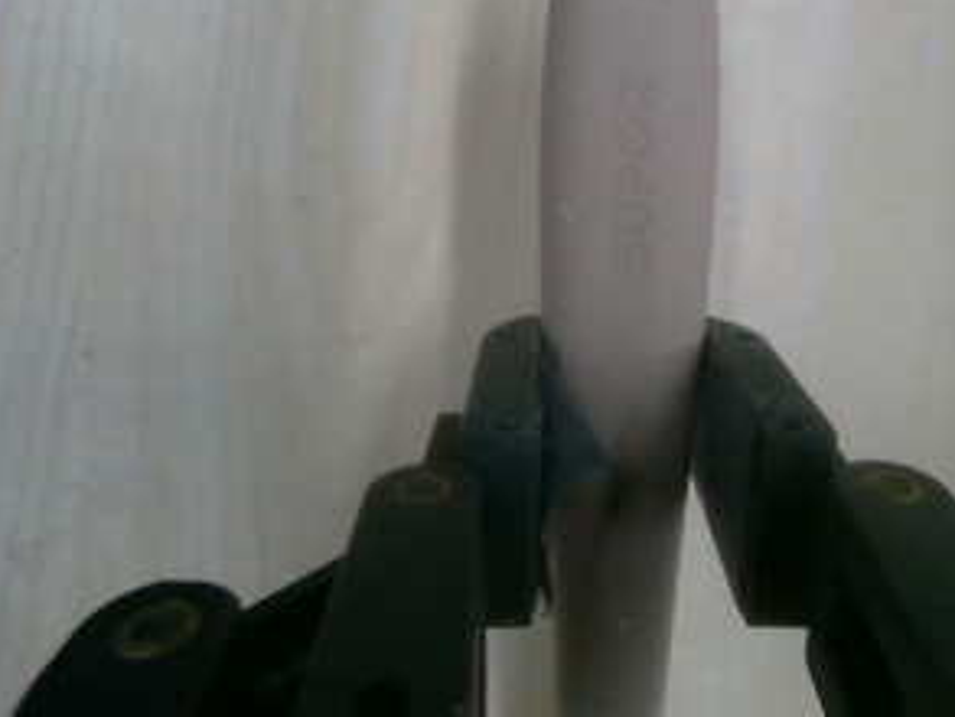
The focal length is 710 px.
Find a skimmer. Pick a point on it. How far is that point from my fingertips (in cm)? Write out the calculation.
Where the fingertips would meet: pixel (608, 380), depth ≈ 11.2 cm
Skimmer: pixel (630, 229), depth ≈ 8.3 cm
Forward = object depth − fingertip depth = 8.3 − 11.2 = -2.9 cm
Right of the fingertips ≈ 0.0 cm
Down from the fingertips ≈ -2.0 cm
Total distance = √(forward² + right² + down²) = √((-2.9)² + 0.0² + (-2.0)²) = 3.5 cm
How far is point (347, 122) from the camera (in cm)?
12.6
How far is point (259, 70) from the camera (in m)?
0.12
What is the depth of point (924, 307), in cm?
14.7
